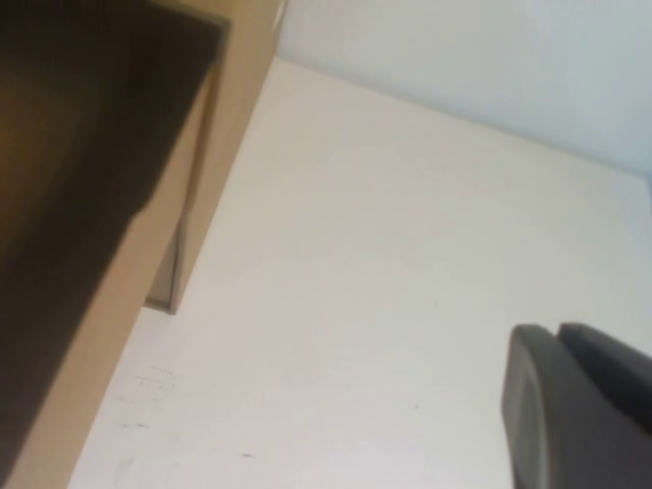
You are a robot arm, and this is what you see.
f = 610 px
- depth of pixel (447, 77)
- 0.692 metres
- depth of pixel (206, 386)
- 0.472 metres
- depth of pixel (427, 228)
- 0.616 metres
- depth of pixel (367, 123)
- 0.685 metres
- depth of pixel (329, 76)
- 0.716 metres
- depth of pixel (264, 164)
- 0.616 metres
